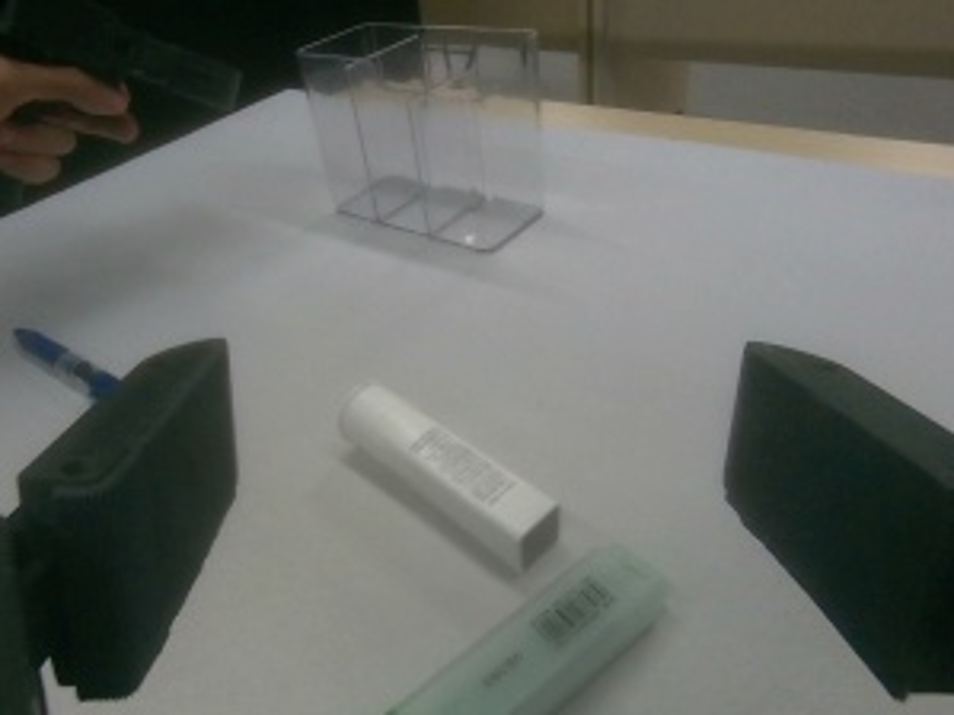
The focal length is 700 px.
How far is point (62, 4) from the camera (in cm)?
32.9
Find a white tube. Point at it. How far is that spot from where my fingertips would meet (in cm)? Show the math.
Where the fingertips would meet: pixel (471, 372), depth ≈ 11.2 cm
White tube: pixel (448, 474), depth ≈ 22.7 cm
Ahead = object depth − fingertip depth = 22.7 − 11.2 = 11.5 cm
Right of the fingertips ≈ 0.1 cm
Down from the fingertips ≈ 4.0 cm
Distance = √(ahead² + right² + down²) = √(11.5² + 0.1² + 4.0²) = 12.2 cm
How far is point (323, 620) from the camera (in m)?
0.21
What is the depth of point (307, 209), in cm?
45.8
